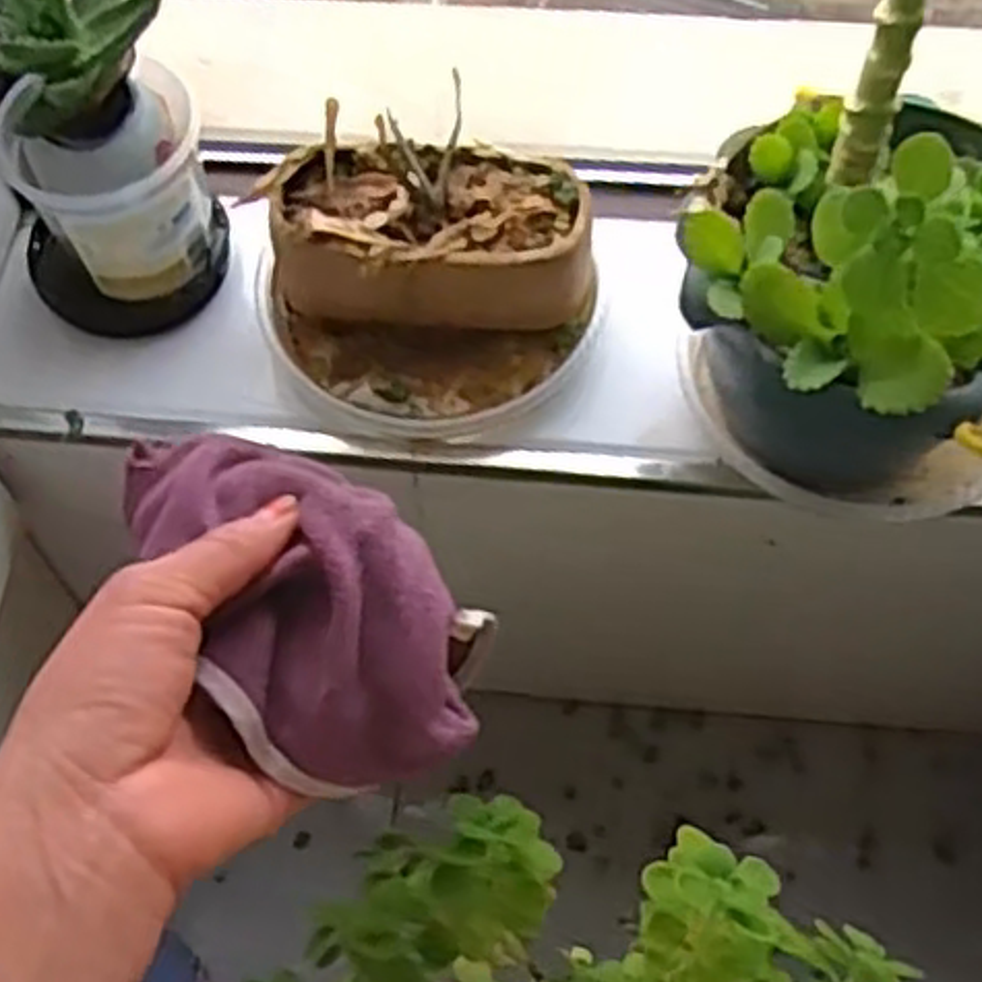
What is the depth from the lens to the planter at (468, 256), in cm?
58.4
